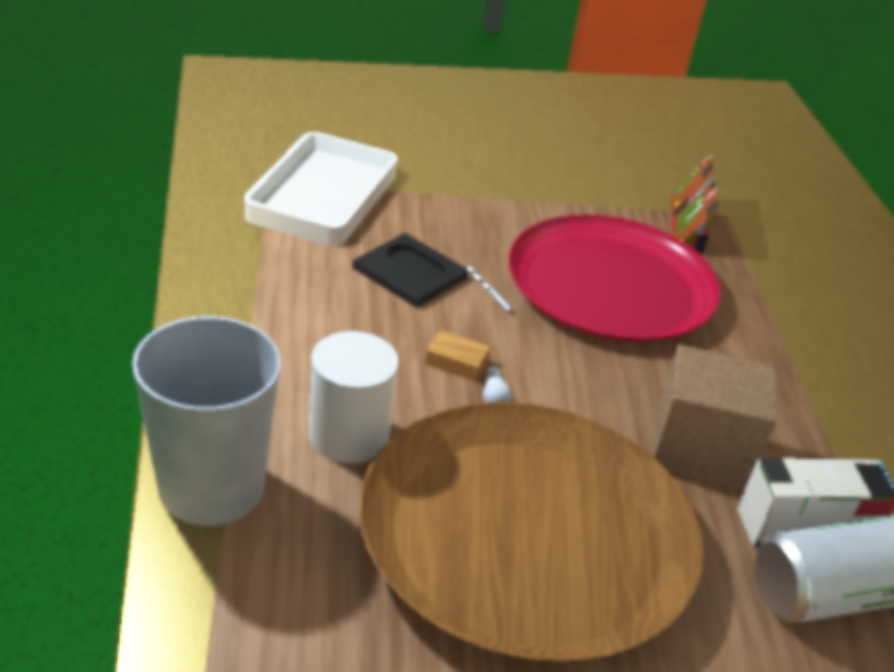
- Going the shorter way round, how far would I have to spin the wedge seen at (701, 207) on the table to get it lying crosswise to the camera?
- 83°
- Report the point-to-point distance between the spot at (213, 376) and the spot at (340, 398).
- 82 mm
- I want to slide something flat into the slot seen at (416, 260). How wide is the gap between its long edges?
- 28 mm
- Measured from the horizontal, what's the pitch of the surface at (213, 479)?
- 85°
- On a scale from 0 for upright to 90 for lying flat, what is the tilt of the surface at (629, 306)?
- 90°
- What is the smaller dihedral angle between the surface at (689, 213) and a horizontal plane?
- 62°
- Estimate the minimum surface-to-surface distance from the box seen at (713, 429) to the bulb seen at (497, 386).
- 103 mm
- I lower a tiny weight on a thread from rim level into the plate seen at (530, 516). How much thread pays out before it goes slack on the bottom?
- 19 mm
